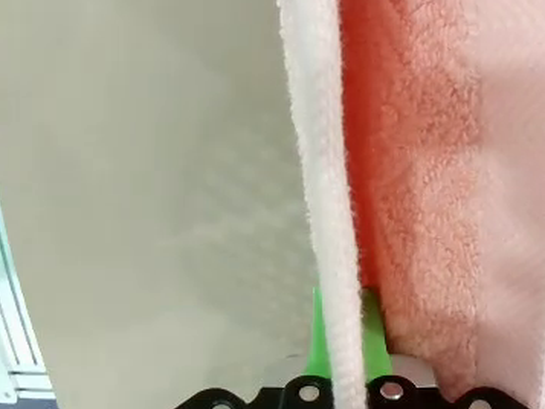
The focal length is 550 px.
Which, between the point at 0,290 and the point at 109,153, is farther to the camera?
the point at 0,290

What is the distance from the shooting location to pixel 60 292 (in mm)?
530

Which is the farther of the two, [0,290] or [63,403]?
[0,290]

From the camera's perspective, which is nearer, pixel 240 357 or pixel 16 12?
pixel 16 12

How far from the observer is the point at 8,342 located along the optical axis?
0.712 metres

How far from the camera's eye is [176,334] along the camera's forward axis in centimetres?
54.7

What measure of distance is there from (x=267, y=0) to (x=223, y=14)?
3.9 cm

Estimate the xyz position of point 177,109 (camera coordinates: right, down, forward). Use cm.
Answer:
(-8.4, -8.3, 47.5)

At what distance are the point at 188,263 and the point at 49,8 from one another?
268mm

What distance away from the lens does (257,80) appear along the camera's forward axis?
0.467 metres

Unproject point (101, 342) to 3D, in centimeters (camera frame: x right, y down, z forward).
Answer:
(-18.0, 14.4, 54.9)

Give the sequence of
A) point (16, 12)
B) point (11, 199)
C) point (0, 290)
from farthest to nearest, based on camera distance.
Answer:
1. point (0, 290)
2. point (11, 199)
3. point (16, 12)

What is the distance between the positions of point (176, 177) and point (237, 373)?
21.7cm

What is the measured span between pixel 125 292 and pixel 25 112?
19.8 centimetres

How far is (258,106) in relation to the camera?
47.5cm

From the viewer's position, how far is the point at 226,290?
1.742ft

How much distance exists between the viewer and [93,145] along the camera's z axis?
48.3 cm

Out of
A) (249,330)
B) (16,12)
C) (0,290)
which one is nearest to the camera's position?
(16,12)

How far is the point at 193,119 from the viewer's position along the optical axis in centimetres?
47.8

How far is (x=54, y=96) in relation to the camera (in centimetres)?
46.8

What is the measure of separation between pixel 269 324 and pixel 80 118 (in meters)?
0.269

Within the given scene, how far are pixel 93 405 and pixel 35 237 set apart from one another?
20.5 cm

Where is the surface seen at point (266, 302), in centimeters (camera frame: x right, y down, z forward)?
(-0.7, 9.6, 53.6)
